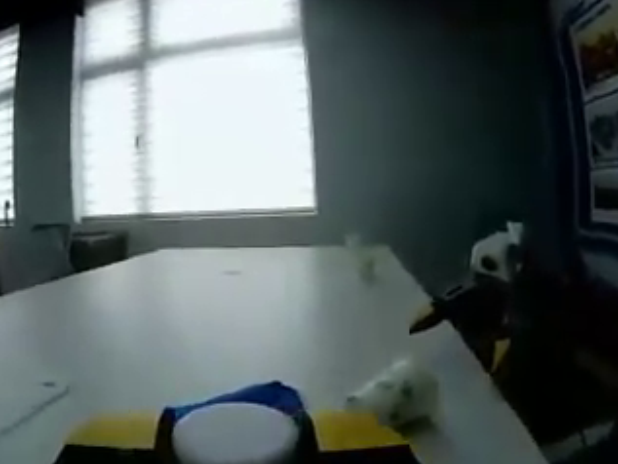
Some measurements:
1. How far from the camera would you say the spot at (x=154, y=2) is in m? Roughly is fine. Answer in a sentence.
In camera coordinates, the spot at (x=154, y=2) has a depth of 2.5 meters.
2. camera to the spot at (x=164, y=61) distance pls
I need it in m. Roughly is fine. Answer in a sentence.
The spot at (x=164, y=61) is at a depth of 2.5 meters.
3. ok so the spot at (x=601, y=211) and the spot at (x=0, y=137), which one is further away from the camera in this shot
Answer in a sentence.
For the spot at (x=601, y=211) versus the spot at (x=0, y=137), the deeper object is the spot at (x=0, y=137).
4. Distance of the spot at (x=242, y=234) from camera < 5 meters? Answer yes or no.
Yes
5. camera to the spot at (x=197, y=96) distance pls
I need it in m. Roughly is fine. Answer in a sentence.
The distance between the camera and the spot at (x=197, y=96) comes out to 2.5 meters.
